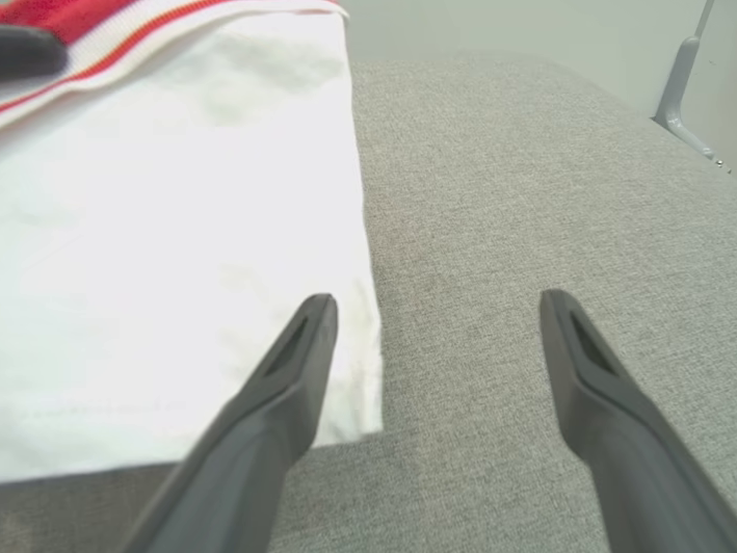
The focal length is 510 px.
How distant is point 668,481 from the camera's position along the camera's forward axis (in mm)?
61

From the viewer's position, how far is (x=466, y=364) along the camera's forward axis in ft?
0.67

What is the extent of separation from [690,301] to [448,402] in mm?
133

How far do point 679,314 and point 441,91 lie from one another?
247 mm

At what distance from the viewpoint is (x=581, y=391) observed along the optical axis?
0.08m

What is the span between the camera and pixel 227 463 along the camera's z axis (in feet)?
0.23

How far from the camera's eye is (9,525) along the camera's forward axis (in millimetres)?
167

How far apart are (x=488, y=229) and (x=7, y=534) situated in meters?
0.23

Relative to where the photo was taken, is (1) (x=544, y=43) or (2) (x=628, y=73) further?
(2) (x=628, y=73)

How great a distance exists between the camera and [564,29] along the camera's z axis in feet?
2.69

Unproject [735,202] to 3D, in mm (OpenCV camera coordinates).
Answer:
(226, -46, 292)

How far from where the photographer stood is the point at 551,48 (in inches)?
32.77

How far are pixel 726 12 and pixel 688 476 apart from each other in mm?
2568

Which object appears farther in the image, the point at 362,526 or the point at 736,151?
the point at 736,151

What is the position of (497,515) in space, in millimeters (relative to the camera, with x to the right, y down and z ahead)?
(43, 80, 168)

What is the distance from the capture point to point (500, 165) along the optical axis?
308 mm

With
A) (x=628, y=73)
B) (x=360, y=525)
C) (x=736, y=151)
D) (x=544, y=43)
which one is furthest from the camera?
(x=736, y=151)

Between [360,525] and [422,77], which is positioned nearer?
[360,525]

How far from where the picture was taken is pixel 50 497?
6.78 inches

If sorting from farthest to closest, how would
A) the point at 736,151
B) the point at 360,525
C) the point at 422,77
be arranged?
the point at 736,151 > the point at 422,77 > the point at 360,525

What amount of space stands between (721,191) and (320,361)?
1.032 ft

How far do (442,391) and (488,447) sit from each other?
2.7 centimetres

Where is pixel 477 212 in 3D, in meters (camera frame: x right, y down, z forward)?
(0.059, -0.034, 0.271)
